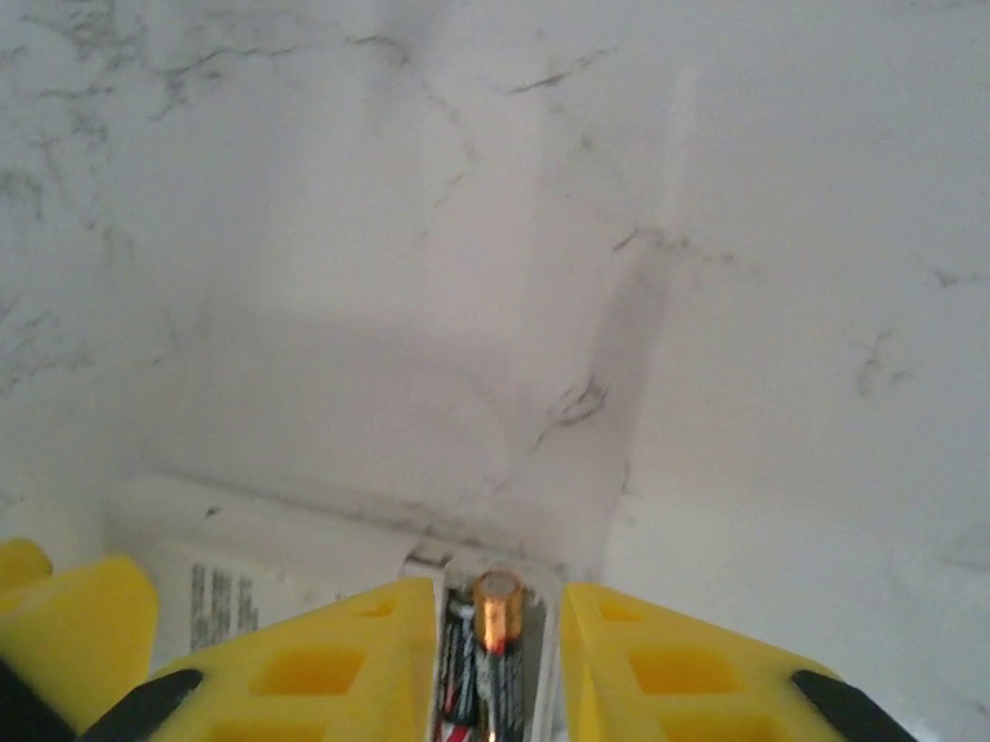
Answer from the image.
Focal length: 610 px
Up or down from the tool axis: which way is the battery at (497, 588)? Move down.
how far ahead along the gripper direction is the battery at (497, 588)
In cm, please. 3.0 centimetres or so.
